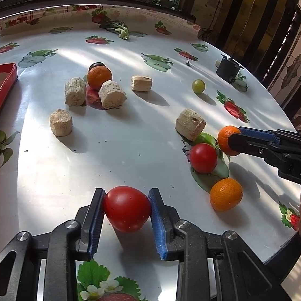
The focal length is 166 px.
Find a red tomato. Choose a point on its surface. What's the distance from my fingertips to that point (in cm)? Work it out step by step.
Where the fingertips would meet: pixel (125, 193), depth ≈ 13.1 cm
Red tomato: pixel (127, 211), depth ≈ 9.9 cm
Ahead = object depth − fingertip depth = 9.9 − 13.1 = -3.2 cm
Right of the fingertips ≈ 0.1 cm
Down from the fingertips ≈ 0.3 cm
Total distance = √(ahead² + right² + down²) = √((-3.2)² + 0.1² + 0.3²) = 3.2 cm
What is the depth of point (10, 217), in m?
0.107
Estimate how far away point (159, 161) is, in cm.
17.0
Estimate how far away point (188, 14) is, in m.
0.998
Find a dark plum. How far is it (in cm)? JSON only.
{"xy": [95, 64], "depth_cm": 23.0}
